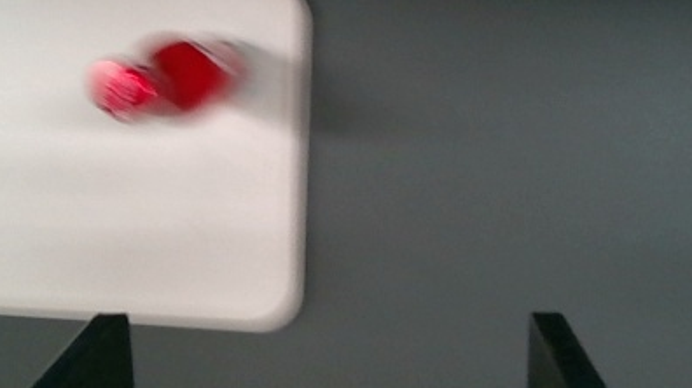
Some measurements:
what sideways move puts the gripper in line with the bottle @ column 168, row 83?
12.0 cm to the left
What's the approach-axis offset to the bottle @ column 168, row 83 from the fingertips?
approx. 29.0 cm
Relative to the claw's center line in the wrist camera, how far up or down is the bottle @ column 168, row 83?
2.5 cm up
